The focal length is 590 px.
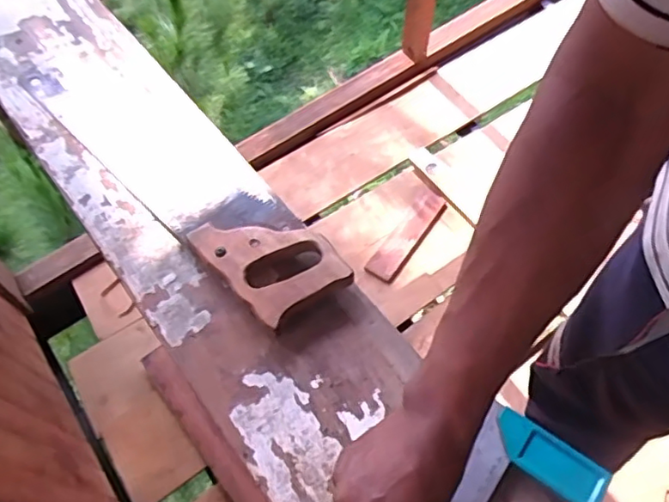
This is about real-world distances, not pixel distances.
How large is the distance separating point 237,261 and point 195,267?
55mm

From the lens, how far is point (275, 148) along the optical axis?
1.500m

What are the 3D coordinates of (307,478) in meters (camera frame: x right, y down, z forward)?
(-0.023, 0.194, 0.502)

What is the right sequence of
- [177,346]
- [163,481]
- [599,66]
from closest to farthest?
[599,66], [177,346], [163,481]

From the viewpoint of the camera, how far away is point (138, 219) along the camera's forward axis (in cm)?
63.2

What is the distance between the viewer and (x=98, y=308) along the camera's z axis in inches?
51.23

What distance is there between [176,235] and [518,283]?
1.242ft

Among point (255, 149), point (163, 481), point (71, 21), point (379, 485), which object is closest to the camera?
point (379, 485)

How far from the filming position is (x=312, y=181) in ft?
4.760

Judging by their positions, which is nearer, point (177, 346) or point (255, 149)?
point (177, 346)

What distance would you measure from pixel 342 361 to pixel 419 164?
0.976m

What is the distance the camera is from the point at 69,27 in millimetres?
782

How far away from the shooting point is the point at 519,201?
13.42 inches

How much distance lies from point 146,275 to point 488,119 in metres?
1.147

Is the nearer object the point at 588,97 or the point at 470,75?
the point at 588,97

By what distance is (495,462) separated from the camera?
19.54 inches

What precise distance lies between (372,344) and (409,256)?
0.784 meters

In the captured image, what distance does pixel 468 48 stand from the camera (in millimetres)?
1630

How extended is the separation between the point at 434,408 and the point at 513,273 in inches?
4.22

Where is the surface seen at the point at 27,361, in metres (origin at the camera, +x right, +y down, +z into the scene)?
(-0.583, 0.210, 1.120)

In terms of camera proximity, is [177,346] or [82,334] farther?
[82,334]

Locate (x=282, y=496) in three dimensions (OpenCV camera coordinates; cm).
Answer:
(-4.3, 20.7, 49.7)

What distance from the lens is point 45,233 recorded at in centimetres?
200.3
